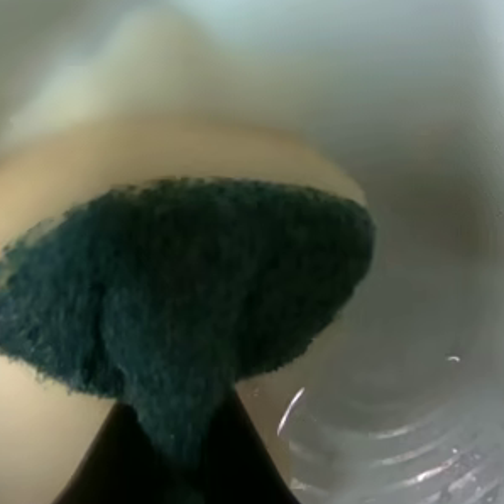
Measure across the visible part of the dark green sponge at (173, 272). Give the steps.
True span ≈ 3.7 cm
Edge pixels: (94, 198), (274, 367)
Span in pixels = √((274 - 94)² + (367 - 198)²) = 247 px
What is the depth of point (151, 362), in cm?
7.4
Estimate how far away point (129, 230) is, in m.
0.07
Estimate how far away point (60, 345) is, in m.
0.08
